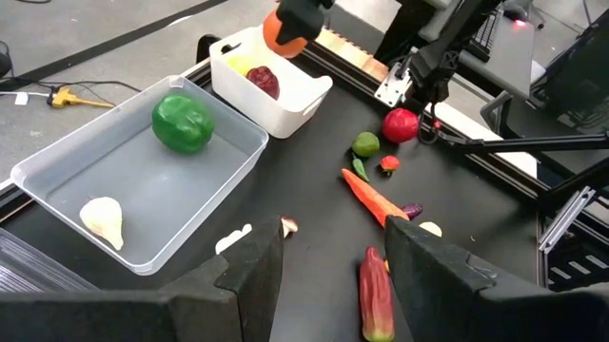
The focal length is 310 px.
[request] In image coordinates where y increases downward, which object has the bigger y value: the garlic at pixel (100, 212) or the green pepper at pixel (183, 120)?
A) the green pepper B) the garlic
[reply] B
[request] From the camera's view, which way should the garlic at pixel (100, 212) not be slid if it is meant to get closer to the red pepper at pixel (375, 303) sideways: right or left?
A) left B) right
[reply] A
[request] To place a cup beside the red pepper at pixel (375, 303) on the side away from the garlic at pixel (100, 212), should it go left or right of the red pepper at pixel (375, 303) in the image?
A) right B) left
[reply] A
[request] If you pan a magnifier upward starting at the photo's bottom edge, which of the garlic at pixel (100, 212) or the green pepper at pixel (183, 120) does it pass over first?
A) the green pepper B) the garlic
[reply] B
